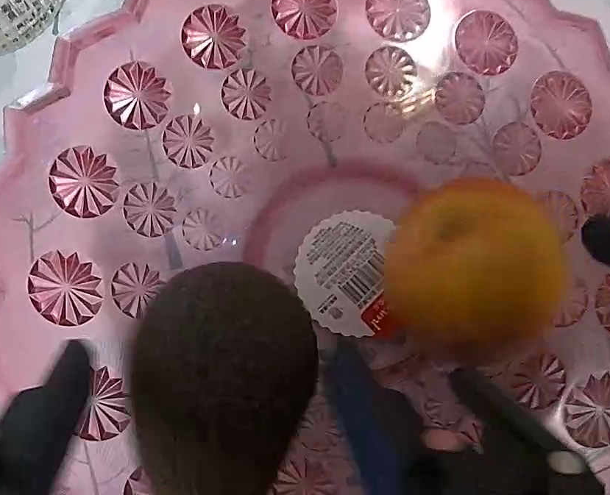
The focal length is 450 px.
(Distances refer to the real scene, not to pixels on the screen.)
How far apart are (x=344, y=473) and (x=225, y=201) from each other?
0.403 feet

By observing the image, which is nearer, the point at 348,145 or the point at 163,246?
the point at 163,246

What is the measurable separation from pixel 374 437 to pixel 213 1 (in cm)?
17.8

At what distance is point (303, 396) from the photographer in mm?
95

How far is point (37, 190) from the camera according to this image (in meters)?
0.146

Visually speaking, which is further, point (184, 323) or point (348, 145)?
point (348, 145)

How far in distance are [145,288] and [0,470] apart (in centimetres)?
11.3

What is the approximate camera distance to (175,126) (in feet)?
0.600

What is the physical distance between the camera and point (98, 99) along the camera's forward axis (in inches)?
6.39

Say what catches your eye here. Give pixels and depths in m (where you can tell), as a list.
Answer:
- pink cut-glass fruit bowl (135, 90)
- white label (344, 262): 0.191 m
- dark avocado (223, 391): 0.084 m

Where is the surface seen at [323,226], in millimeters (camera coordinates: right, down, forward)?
(8, -9, 197)

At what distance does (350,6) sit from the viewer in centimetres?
18.6

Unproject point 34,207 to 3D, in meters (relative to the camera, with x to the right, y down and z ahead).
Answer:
(-0.098, -0.014, 0.144)

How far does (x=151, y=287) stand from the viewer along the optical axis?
0.559 feet

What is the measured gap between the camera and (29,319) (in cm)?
13.2

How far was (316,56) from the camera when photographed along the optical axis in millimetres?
195

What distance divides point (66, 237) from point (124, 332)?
0.042 meters

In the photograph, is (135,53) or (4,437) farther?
(135,53)
